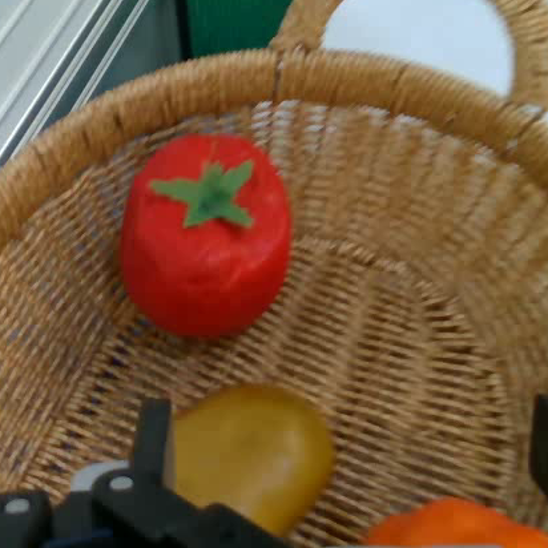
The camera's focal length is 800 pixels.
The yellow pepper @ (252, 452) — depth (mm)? 254
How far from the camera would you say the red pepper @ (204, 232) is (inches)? 11.2
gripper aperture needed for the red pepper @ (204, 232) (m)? 0.062
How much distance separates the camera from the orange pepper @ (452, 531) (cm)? 23.0
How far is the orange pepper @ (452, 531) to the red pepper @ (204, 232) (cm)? 12.5
